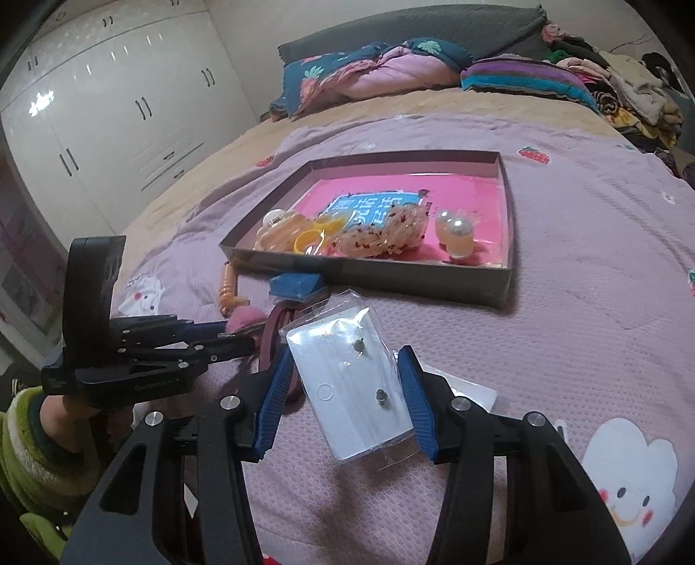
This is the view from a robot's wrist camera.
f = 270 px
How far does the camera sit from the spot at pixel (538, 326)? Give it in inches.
6 inches
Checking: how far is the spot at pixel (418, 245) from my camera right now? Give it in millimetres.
246 millimetres
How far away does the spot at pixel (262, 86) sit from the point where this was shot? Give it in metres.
2.12 metres
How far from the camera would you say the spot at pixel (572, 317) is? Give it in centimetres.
14 centimetres
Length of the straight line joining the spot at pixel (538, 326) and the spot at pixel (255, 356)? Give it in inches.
9 inches
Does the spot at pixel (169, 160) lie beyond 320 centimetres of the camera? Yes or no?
no
